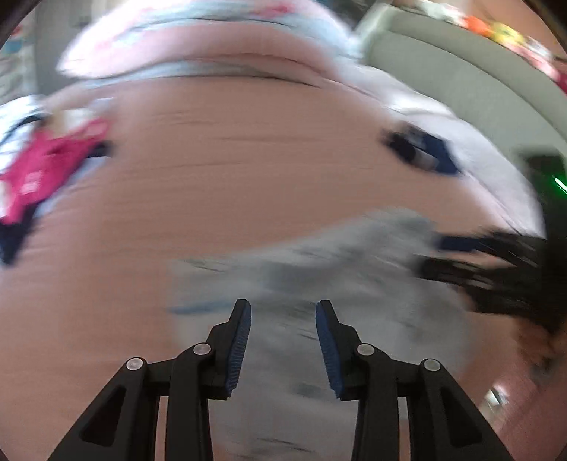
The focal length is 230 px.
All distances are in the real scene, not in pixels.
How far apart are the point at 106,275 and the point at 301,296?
0.551 feet

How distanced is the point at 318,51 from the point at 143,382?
2.501 ft

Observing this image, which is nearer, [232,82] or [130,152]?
[130,152]

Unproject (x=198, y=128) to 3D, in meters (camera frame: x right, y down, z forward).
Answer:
(-0.133, -0.162, 0.321)

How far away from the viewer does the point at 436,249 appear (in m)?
0.229

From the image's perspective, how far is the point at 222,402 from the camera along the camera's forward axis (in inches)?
4.42

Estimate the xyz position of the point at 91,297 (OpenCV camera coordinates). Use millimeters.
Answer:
(-161, 53, 136)

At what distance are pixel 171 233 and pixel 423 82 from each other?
118.4cm

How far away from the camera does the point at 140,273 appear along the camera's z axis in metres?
0.163

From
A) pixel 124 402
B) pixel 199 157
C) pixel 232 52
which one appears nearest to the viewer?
pixel 124 402

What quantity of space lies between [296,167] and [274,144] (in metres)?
0.061

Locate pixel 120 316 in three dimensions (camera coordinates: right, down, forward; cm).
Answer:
(-12.6, 6.4, 13.5)

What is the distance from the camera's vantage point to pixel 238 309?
10.8cm

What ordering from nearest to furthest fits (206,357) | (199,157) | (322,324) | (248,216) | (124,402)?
(124,402) → (206,357) → (322,324) → (248,216) → (199,157)

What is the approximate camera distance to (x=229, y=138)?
1.023 ft

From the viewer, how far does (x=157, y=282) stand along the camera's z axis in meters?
0.161

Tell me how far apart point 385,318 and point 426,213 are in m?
0.191

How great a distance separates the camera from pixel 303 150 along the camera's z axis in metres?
0.318

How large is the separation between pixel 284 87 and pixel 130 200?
0.504 metres

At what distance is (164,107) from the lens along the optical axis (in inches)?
14.66

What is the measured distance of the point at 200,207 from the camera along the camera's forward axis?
220 millimetres

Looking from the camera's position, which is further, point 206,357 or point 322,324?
point 322,324

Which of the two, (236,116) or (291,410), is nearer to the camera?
(291,410)
